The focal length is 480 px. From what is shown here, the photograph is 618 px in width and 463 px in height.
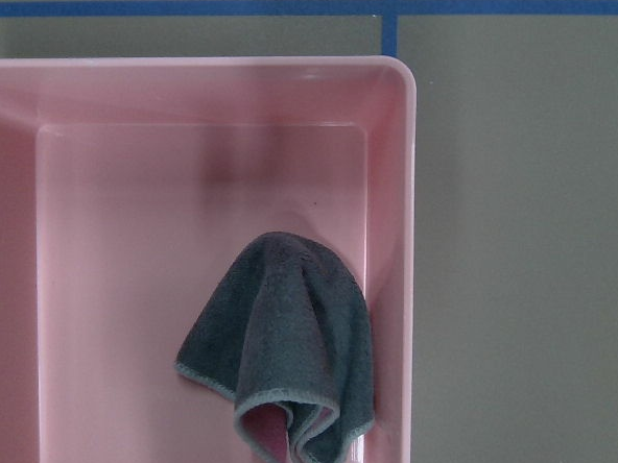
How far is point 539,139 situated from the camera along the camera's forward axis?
31.9cm

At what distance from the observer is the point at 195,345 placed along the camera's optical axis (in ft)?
1.020

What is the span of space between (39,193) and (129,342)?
11.8cm

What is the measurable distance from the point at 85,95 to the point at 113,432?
0.222 m

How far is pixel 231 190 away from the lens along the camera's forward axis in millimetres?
321

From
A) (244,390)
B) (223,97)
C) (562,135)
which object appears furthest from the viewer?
(562,135)

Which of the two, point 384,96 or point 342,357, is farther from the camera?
point 342,357

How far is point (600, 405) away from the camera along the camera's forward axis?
12.75 inches

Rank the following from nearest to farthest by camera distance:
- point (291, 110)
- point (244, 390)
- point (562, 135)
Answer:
point (244, 390), point (291, 110), point (562, 135)

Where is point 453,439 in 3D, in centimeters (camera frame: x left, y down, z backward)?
(-9.7, 14.1, -32.6)

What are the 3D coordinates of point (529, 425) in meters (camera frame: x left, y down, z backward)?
(-0.148, 0.131, -0.325)

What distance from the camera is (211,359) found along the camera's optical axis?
0.313 m

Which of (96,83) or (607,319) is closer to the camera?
(96,83)

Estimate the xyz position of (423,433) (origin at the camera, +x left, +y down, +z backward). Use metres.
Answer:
(-0.077, 0.137, -0.327)

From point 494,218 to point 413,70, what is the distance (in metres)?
0.111

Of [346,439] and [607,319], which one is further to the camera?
[607,319]

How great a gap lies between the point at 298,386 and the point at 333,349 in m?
0.061

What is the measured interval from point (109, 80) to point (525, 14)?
0.860ft

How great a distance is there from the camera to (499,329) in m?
0.324

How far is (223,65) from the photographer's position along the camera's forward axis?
22.0cm

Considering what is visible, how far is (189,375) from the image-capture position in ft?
1.030

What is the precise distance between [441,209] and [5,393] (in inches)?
11.82

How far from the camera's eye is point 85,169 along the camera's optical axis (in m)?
0.322
